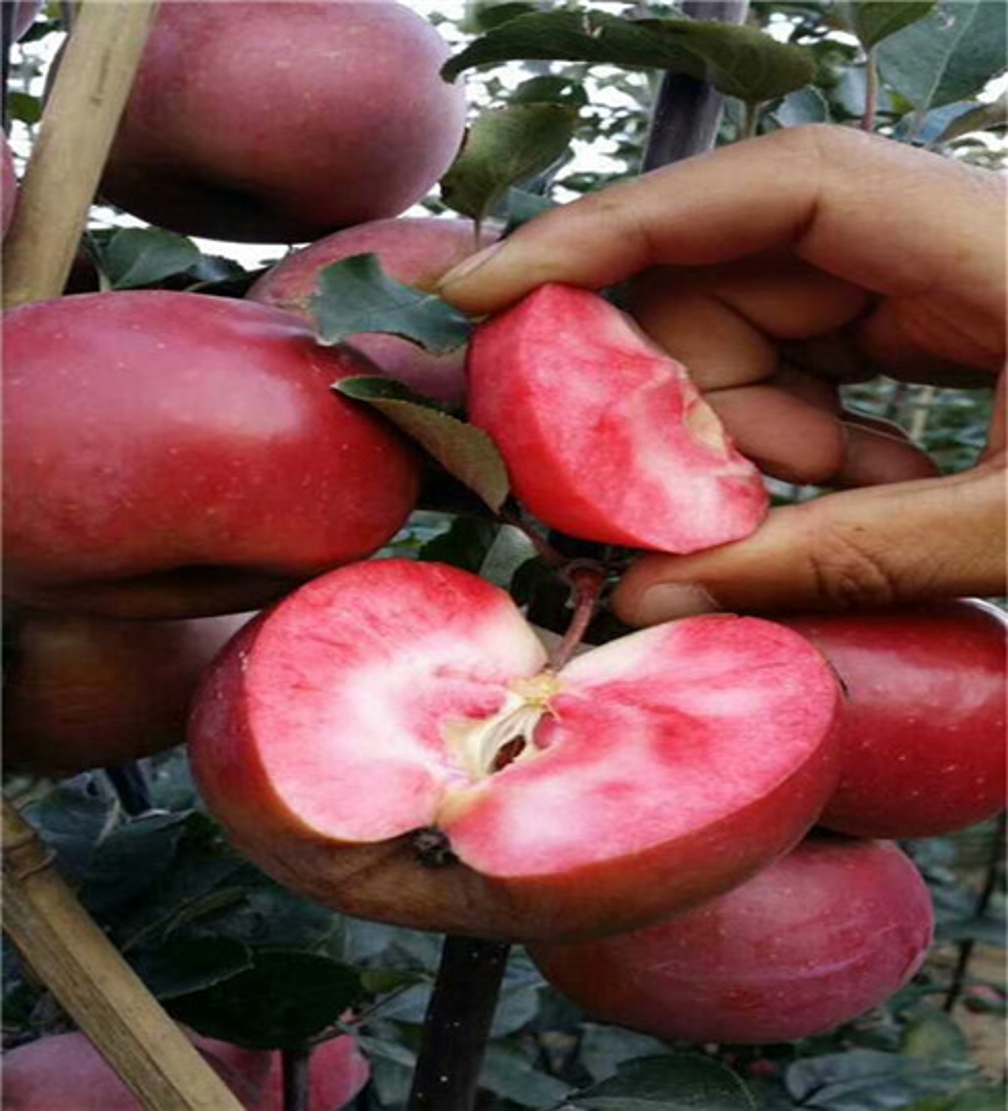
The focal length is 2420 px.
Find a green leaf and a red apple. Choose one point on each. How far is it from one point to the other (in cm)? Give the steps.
Green leaf: pixel (649, 48), depth ≈ 38.1 cm
Red apple: pixel (505, 758), depth ≈ 34.3 cm
Offset in the image plane ≈ 11.1 cm
Depth offset = 38.1 - 34.3 = 3.8 cm
Total distance = √(offset in the image plane² + depth offset²) = √(11.1² + 3.8²) = 11.7 cm
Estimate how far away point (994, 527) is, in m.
0.346
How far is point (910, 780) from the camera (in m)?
0.376
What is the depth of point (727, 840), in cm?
31.7
